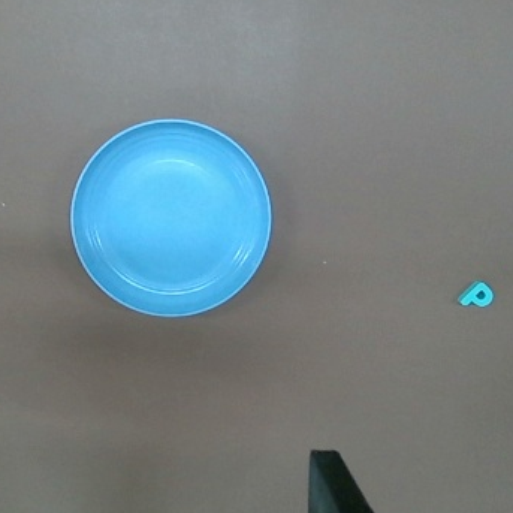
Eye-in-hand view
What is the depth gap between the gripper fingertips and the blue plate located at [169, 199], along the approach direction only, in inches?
16.8
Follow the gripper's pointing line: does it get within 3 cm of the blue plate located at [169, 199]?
no
